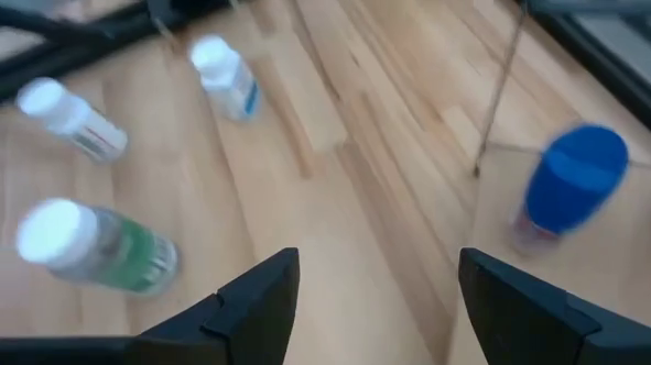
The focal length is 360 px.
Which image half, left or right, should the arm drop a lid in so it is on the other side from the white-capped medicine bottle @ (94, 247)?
right
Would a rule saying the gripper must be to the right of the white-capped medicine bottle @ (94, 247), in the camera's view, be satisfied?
yes
